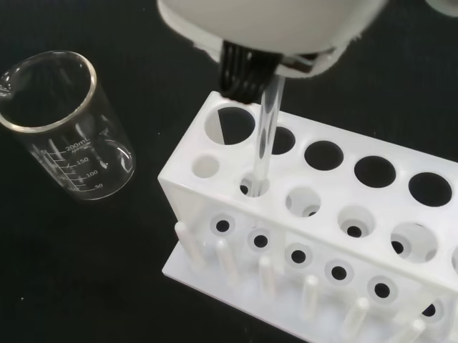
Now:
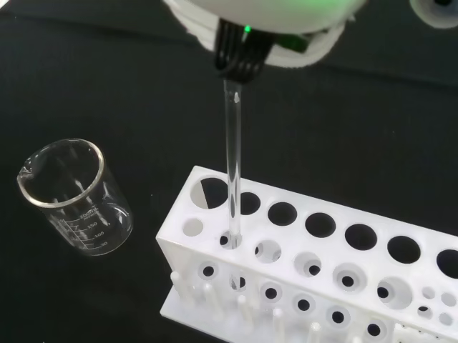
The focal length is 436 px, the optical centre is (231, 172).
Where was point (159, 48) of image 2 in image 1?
out of view
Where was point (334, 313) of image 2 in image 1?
[377, 285]
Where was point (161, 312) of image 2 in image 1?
[163, 271]
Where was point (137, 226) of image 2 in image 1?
[140, 168]
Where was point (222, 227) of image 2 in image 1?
[243, 169]
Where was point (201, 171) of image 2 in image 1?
[219, 99]
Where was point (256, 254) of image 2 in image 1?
[287, 204]
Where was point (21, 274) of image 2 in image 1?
[1, 216]
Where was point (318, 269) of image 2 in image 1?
[360, 230]
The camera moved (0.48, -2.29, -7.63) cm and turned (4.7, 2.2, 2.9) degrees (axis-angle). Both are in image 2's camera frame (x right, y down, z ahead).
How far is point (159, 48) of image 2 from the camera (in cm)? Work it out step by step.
Same point in image 1: out of view, so can't triangulate
Depth by eye ~ 59.8 cm
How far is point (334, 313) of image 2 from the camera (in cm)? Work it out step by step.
Same point in image 1: (377, 285)
Lens distortion: small
Corrected for the turn = (377, 285) rotated by (-4.7, -2.2, -2.9) degrees = (368, 315)
Disparity in x = 368 - 334 = 34 px
Pixels from centre = 368 - 231 = 137 px
Depth = (focal length * move right - pixels from centre * move ahead) / disparity = (436 * 0.48 - 137 * (-7.63)) / 34 = (209.28 - (-1045.31)) / 34 = 1254.59 / 34 = 36.9 cm
